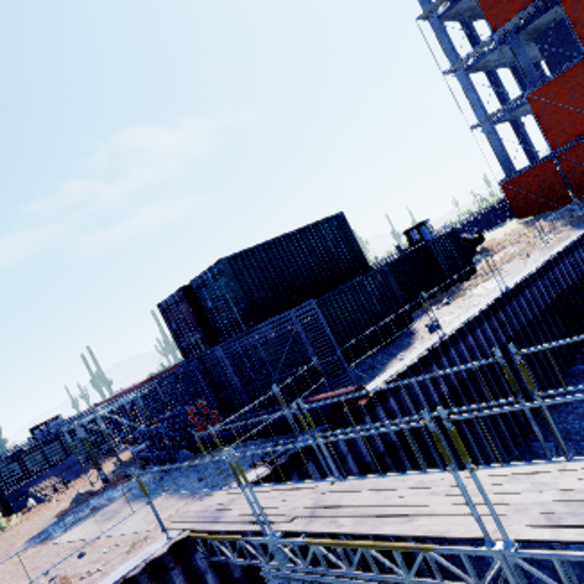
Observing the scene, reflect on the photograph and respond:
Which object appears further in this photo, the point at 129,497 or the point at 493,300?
the point at 493,300

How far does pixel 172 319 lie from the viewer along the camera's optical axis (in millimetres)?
22680

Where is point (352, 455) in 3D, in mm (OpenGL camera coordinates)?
(1429, -3790, -13178)

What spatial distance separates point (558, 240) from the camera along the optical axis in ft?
82.3

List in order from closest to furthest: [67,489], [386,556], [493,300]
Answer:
1. [386,556]
2. [493,300]
3. [67,489]

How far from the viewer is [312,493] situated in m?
9.05

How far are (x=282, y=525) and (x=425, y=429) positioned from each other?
737 centimetres

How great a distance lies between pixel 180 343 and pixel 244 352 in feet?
21.8

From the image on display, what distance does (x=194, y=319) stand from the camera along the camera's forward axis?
21.5m

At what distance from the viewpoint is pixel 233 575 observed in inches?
421

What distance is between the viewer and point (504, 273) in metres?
22.7

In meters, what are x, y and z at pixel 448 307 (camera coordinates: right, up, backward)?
(5.99, -0.58, -21.40)

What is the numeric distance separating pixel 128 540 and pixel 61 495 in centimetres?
1469

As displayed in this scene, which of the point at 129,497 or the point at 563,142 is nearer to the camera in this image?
the point at 129,497

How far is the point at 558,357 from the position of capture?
1916 centimetres

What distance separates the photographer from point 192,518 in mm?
11146

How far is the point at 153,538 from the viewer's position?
11.3 meters

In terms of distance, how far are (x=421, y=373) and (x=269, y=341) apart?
480 cm

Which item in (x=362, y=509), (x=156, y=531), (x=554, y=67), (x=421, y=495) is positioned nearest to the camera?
(x=421, y=495)

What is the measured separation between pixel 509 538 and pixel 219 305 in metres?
15.6

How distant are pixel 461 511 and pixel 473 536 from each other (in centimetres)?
60

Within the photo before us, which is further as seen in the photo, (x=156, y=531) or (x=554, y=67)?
(x=554, y=67)

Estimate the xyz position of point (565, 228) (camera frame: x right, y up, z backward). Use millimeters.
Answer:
(12748, 2940, -25987)
